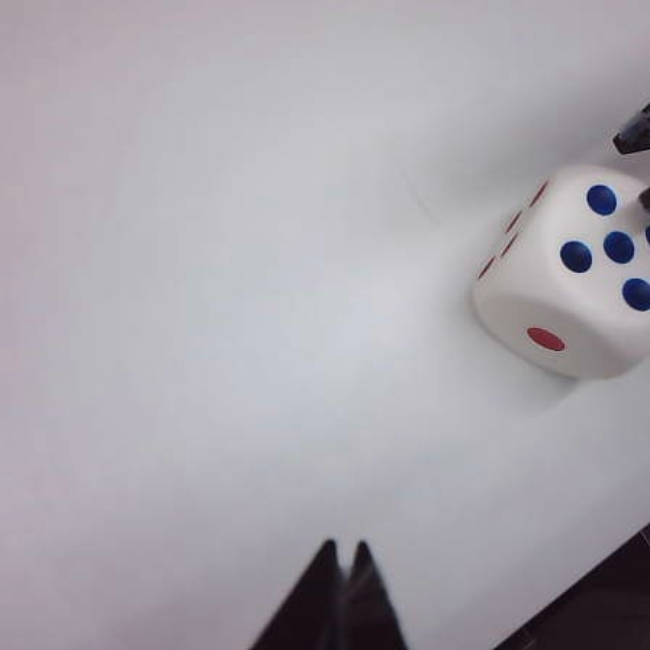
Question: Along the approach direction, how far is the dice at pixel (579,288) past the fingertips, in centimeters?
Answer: 19

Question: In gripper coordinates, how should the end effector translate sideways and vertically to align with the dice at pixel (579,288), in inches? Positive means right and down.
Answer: (3, 2)

